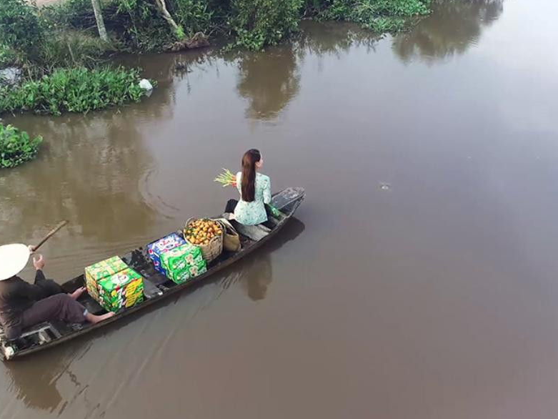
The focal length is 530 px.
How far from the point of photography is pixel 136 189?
801 cm

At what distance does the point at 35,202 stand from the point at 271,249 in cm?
350

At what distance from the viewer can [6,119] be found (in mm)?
9818

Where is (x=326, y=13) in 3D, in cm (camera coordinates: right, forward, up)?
(142, 1579, 580)

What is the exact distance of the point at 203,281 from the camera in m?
6.29

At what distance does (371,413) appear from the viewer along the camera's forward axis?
498cm

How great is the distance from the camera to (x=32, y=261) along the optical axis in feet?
21.6

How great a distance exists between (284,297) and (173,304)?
1.27 m

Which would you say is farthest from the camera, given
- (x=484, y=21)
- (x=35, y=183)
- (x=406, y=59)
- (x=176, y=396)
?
(x=484, y=21)

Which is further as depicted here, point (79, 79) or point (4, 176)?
point (79, 79)

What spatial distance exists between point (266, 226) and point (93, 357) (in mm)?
2578

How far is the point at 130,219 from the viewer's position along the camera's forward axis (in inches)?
290

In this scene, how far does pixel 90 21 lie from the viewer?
1331 centimetres

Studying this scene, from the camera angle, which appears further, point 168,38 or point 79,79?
point 168,38

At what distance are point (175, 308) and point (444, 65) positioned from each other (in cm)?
945

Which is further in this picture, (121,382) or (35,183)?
(35,183)

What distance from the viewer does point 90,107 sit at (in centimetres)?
1018

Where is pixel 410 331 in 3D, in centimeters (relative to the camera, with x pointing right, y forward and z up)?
(143, 580, -132)

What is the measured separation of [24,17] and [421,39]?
9739 mm

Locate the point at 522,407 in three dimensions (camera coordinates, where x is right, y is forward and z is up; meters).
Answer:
(2.30, 5.04, -1.87)

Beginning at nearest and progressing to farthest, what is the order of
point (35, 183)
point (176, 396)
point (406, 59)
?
point (176, 396) → point (35, 183) → point (406, 59)

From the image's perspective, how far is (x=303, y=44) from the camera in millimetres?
14103

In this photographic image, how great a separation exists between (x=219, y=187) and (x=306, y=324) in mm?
2953
